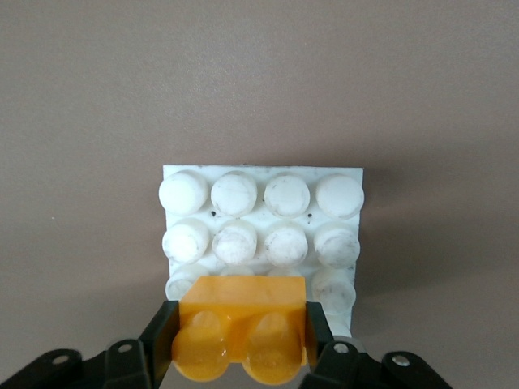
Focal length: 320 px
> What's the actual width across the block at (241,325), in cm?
approximately 6 cm
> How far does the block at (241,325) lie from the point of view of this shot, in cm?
approximately 14 cm
